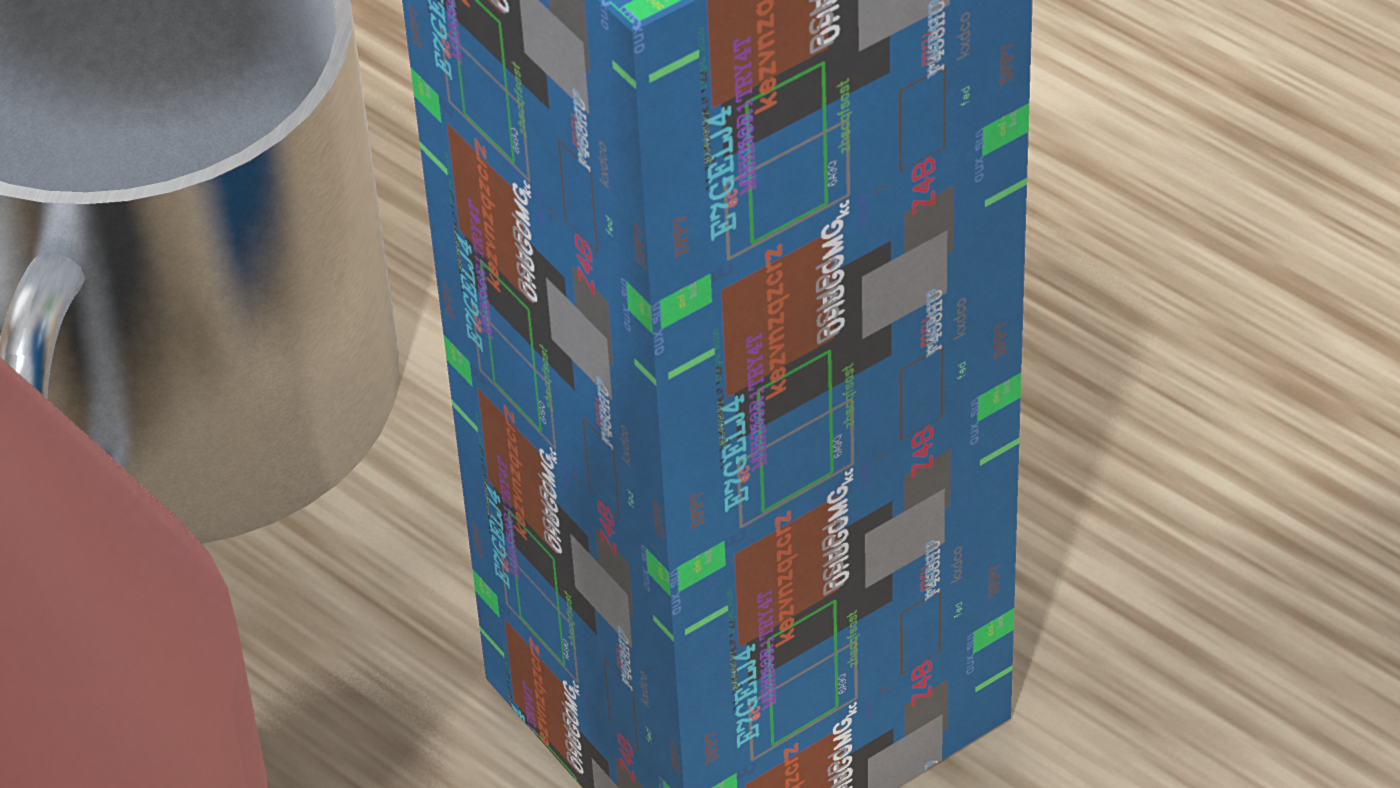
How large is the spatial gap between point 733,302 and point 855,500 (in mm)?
66

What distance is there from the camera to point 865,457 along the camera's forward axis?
0.659 metres

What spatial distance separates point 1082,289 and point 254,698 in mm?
192

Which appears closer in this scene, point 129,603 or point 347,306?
point 129,603

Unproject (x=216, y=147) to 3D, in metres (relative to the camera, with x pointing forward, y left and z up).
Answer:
(0.817, 0.099, 0.051)

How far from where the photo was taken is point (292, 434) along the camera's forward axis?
769mm

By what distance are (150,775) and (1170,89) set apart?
16.20 inches

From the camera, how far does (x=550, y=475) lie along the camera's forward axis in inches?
26.41

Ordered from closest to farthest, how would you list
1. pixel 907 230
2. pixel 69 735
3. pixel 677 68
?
pixel 69 735 < pixel 677 68 < pixel 907 230

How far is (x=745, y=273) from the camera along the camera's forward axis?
23.98 inches

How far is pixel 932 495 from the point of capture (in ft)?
2.226

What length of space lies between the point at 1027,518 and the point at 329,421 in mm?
137

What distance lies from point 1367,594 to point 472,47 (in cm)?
23.7

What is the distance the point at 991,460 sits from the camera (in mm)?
683

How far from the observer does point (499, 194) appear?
2.070 feet

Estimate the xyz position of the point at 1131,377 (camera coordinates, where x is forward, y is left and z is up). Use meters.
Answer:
(0.800, -0.087, 0.003)

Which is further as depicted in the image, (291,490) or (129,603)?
(291,490)

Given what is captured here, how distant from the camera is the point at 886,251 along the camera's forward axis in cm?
62.8

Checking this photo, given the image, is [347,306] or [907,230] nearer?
[907,230]

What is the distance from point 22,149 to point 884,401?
0.752 feet

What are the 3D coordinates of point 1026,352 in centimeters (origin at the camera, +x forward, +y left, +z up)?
(80.6, -6.6, 0.8)

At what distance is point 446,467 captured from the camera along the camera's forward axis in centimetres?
79.0

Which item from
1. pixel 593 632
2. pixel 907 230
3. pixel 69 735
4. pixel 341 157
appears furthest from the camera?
pixel 341 157
